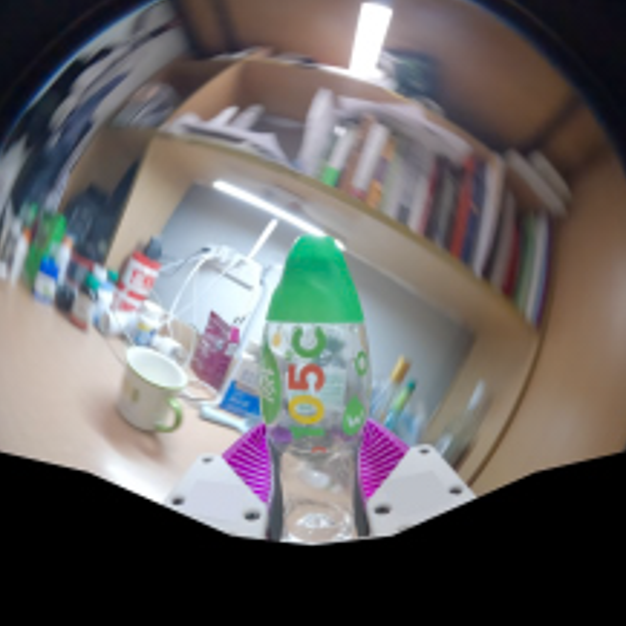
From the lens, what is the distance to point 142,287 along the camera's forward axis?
21.42 inches

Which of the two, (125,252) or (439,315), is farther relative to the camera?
(439,315)

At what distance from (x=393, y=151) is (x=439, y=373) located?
670 millimetres

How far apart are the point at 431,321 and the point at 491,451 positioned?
466 mm

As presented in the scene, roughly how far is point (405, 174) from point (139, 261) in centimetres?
65.4

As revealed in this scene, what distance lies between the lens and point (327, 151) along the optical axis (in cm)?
44.7

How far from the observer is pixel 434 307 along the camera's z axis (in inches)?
29.46

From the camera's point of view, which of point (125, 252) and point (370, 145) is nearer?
point (370, 145)

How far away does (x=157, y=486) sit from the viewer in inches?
7.36

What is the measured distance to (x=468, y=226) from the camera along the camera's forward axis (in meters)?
0.399

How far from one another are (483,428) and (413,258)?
0.404 meters

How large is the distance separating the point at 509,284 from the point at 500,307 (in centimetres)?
10.8

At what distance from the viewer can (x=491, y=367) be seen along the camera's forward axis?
50.1 centimetres

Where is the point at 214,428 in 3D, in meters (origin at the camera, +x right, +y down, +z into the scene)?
(-0.175, 0.205, 0.392)

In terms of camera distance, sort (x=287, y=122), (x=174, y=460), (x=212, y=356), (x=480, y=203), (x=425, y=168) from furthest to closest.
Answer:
(x=287, y=122) > (x=212, y=356) > (x=425, y=168) > (x=480, y=203) > (x=174, y=460)

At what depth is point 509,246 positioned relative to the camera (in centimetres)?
39.3

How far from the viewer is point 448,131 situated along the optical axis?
40.6cm

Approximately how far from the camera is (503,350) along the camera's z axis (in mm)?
483

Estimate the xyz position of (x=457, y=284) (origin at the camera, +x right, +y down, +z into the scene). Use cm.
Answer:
(27.4, -5.6, 42.3)

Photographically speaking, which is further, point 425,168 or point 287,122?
point 287,122

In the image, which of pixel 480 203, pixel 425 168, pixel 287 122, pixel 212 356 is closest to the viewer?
pixel 480 203

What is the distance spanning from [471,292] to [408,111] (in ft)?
1.313

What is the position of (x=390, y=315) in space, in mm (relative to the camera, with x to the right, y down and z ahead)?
(237, 8, 746)
